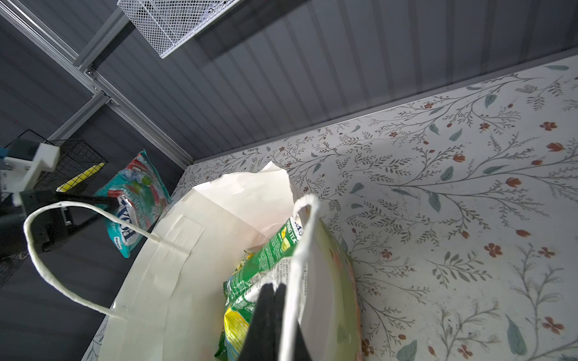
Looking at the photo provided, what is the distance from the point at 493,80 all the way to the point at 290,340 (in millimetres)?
590

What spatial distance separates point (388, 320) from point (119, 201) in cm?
44.5

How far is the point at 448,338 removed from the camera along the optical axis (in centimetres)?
27.9

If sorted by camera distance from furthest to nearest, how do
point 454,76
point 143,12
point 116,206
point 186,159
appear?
point 186,159
point 454,76
point 143,12
point 116,206

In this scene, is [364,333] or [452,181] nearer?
[364,333]

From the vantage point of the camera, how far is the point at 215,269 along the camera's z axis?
0.967 ft

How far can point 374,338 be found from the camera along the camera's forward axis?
31.0 cm

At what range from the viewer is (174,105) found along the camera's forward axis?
2.340 ft

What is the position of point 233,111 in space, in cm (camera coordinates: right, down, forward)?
(-18.3, -21.4, 68.7)

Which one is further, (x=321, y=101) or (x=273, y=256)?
(x=321, y=101)

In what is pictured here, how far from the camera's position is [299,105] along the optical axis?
625 mm

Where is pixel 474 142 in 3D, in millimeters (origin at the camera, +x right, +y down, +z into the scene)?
(319, -62, 392)

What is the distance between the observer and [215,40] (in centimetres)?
51.5

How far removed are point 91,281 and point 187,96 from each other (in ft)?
2.014

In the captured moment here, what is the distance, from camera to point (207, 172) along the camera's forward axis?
800 mm

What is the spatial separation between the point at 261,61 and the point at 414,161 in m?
0.415

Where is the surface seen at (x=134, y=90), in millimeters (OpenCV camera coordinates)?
(-531, -291, 690)

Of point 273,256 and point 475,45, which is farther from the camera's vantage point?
point 475,45

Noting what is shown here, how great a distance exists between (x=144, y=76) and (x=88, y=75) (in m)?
0.189

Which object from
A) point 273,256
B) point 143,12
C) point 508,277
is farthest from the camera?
point 143,12

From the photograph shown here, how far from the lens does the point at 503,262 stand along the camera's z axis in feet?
0.967

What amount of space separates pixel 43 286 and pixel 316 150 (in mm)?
804

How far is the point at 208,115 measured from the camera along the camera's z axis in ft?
2.364
